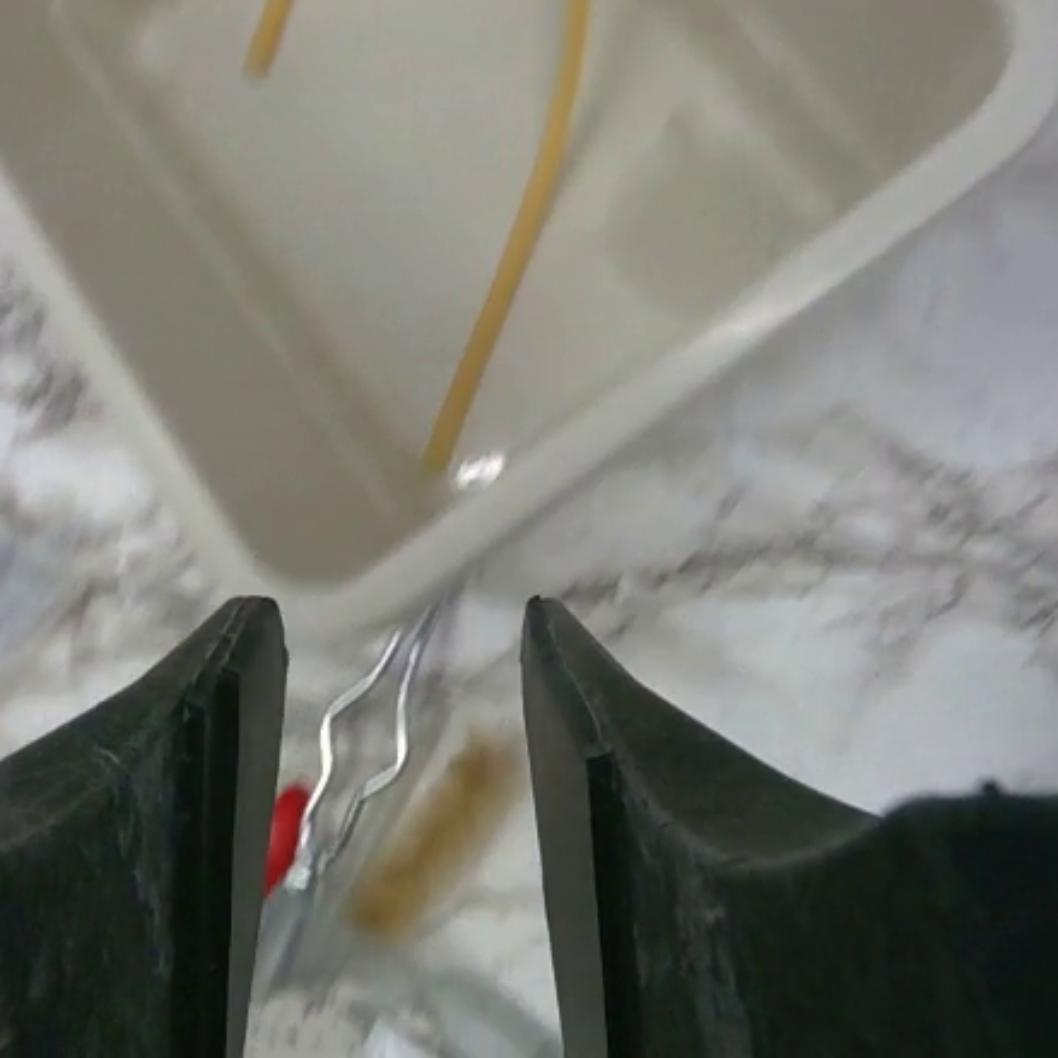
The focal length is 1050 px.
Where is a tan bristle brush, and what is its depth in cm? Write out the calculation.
Position in the image: (442, 839)
Edge pixels: (407, 813), (471, 864)
Size in the image = √((471 − 407)² + (864 − 813)²) = 82 px
Real size ≈ 2.9 cm
Depth = focal length × real size / size in the image = 1050 × 2.9 / 82 = 37.1 cm
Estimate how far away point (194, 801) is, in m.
0.095
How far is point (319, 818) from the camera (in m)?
0.382
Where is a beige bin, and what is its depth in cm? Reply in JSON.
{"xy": [256, 225], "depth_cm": 39.6}
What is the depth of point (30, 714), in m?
0.419
